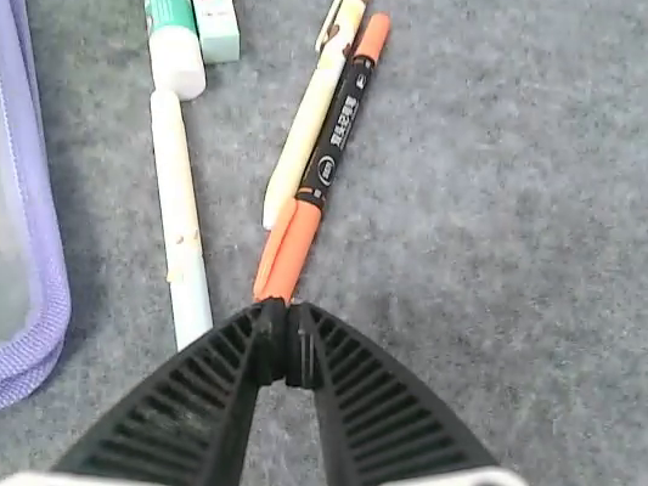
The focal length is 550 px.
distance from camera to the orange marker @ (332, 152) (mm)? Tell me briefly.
The orange marker @ (332, 152) sits about 204 mm away.
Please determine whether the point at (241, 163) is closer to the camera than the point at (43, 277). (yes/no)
No
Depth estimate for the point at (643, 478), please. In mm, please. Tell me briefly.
I'd estimate 174 mm.
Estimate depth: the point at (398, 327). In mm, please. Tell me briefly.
Depth: 188 mm.
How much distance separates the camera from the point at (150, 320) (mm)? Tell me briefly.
Maybe 185 mm.
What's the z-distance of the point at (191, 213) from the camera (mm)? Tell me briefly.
About 193 mm from the camera.
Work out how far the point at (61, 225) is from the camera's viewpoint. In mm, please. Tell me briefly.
Maybe 196 mm.
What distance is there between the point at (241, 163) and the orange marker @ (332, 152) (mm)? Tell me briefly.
They're about 35 mm apart.
